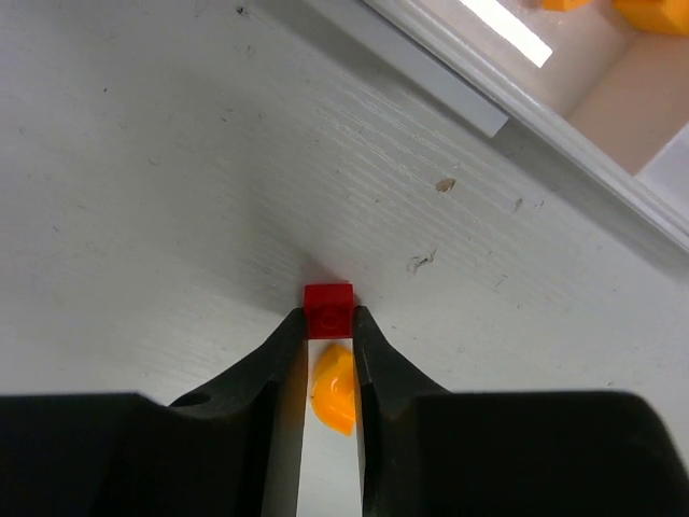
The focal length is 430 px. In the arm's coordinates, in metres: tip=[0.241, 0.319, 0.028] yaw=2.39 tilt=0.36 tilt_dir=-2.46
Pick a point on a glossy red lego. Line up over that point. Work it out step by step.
Glossy red lego: at (328, 302)
Spot straight below the gripper: (331, 316)
Error right in the image ≈ -0.001 m
Error up in the image ≈ 0.009 m
Image right, in the arm's axes = (cos(yaw), sin(yaw)) = (cos(2.39), sin(2.39)) = (-0.731, 0.683)
Image up, in the arm's axes = (-sin(yaw), cos(yaw)) = (-0.683, -0.731)
Move = error right * image right + error up * image up = -0.001 * (-0.731, 0.683) + 0.009 * (-0.683, -0.731) = (-0.005, -0.007) m
Target = tip + move = (0.241, 0.319) + (-0.005, -0.007) = (0.236, 0.312) m
Distance to move = sqrt((-0.005)^2 + (-0.007)^2) = 0.009 m
Lined up already (within 0.02 m)? 0.009 < 0.02, so yes
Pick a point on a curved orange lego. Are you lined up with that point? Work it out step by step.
Curved orange lego: at (334, 372)
Spot straight below the gripper: (331, 316)
Error right in the image ≈ 0.000 m
Error up in the image ≈ -0.025 m
Image right, in the arm's axes = (cos(yaw), sin(yaw)) = (cos(2.39), sin(2.39)) = (-0.731, 0.683)
Image up, in the arm's axes = (-sin(yaw), cos(yaw)) = (-0.683, -0.731)
Move = error right * image right + error up * image up = 0.000 * (-0.731, 0.683) + (-0.025) * (-0.683, -0.731) = (0.017, 0.018) m
Target = tip + move = (0.241, 0.319) + (0.017, 0.018) = (0.258, 0.337) m
Distance to move = sqrt(0.017^2 + 0.018^2) = 0.025 m
Lined up (within 0.02 m)? 0.025 >= 0.02, so no
